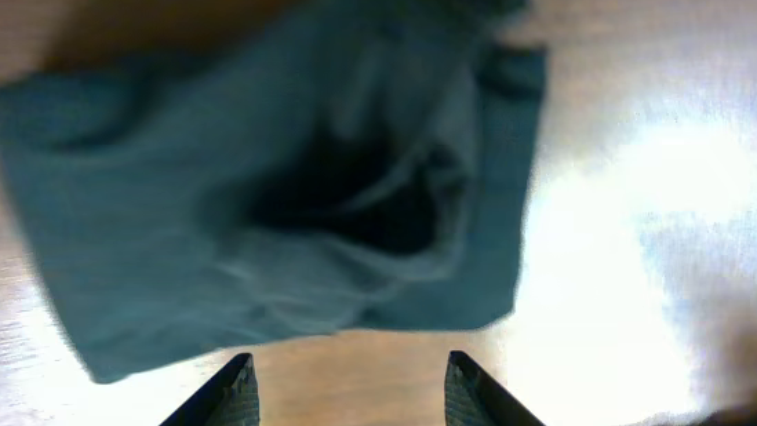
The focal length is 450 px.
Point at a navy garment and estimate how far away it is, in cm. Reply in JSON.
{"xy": [268, 190], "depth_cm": 21.4}
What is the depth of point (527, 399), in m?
0.334
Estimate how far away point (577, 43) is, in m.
0.219
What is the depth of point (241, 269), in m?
0.221
